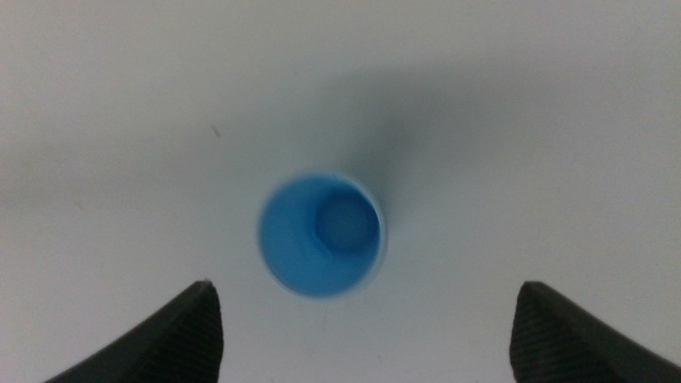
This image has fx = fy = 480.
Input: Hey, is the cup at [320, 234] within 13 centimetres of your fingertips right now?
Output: No.
